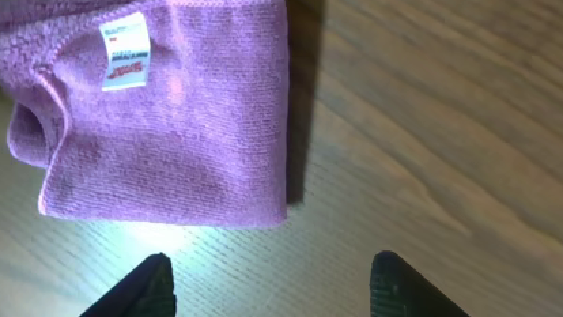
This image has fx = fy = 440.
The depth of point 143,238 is 11.0 inches.
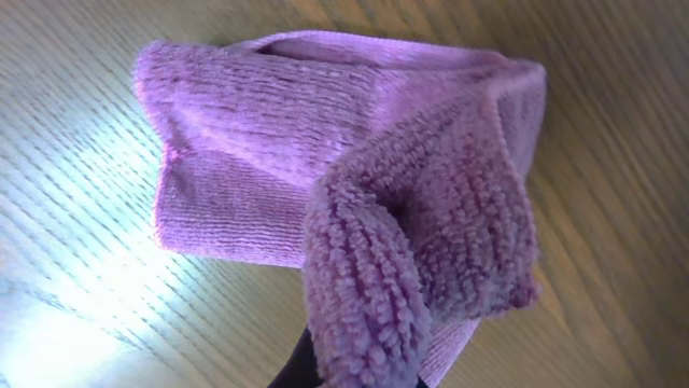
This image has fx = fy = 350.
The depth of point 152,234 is 7.2 inches.
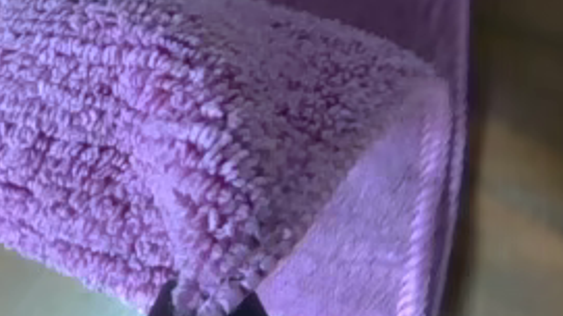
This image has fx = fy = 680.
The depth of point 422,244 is 6.2 inches.
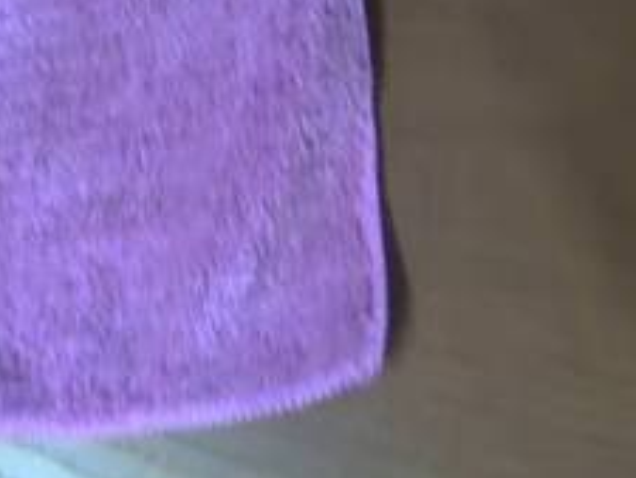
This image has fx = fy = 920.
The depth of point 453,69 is 9.8 inches.
